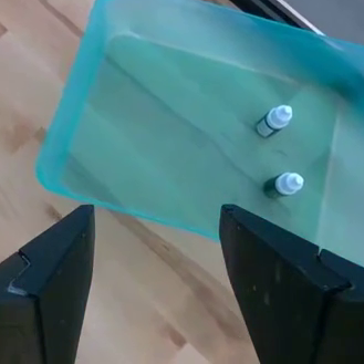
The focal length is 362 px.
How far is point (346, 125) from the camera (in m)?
0.343
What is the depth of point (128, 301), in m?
0.305
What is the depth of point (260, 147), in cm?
34.0
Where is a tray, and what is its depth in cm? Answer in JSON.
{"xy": [109, 165], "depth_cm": 32.9}
